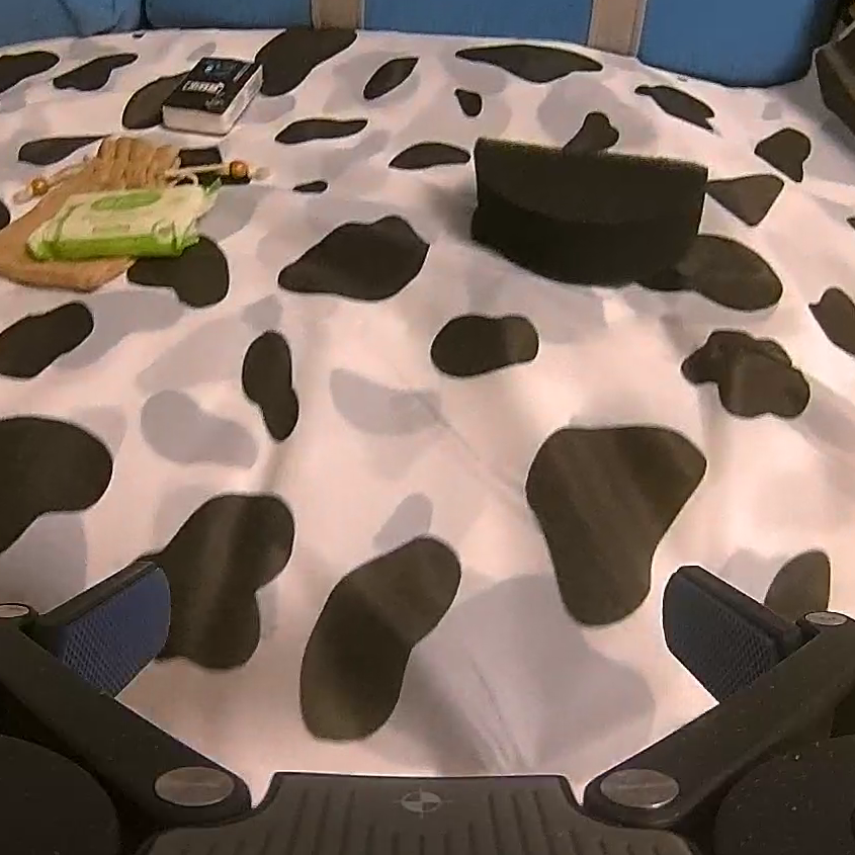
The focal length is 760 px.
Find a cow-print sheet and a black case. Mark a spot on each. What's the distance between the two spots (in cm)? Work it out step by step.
Cow-print sheet: at (431, 374), depth ~ 33.9 cm
Black case: at (588, 204), depth ~ 35.6 cm
Difference across the image ~ 11.3 cm
Depth difference = 35.6 - 33.9 = 1.7 cm
Total distance = sqrt(difference across the image**2 + depth difference**2) = sqrt(11.3**2 + 1.7**2) = 11.4 cm
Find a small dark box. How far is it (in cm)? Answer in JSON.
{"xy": [212, 92], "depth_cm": 49.0}
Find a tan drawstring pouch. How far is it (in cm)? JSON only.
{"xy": [70, 272], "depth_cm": 37.6}
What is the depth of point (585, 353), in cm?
33.5
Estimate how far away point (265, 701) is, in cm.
24.6
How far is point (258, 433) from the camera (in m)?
0.32
